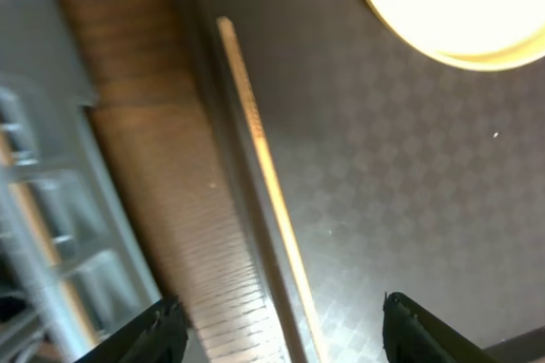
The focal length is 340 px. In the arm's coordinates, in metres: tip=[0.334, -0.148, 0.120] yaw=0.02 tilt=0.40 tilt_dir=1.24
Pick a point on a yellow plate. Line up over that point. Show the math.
Yellow plate: at (479, 35)
Where the gripper would land: (251, 227)
Gap right in the picture ≈ 0.151 m
Gap up in the picture ≈ 0.126 m
Picture right, in the arm's axes = (cos(yaw), sin(yaw)) = (cos(0.02), sin(0.02)) = (1.000, 0.020)
Picture up, in the arm's axes = (-sin(yaw), cos(yaw)) = (-0.020, 1.000)
Move = gap right × picture right + gap up × picture up = 0.151 × (1.000, 0.020) + 0.126 × (-0.020, 1.000) = (0.148, 0.129) m
New position = tip + move = (0.334, -0.148) + (0.148, 0.129) = (0.482, -0.019) m
Length of the move = √(0.148² + 0.129²) = 0.196 m
Lined up to begin with (within 0.02 m)? 0.196 ≥ 0.02, so no
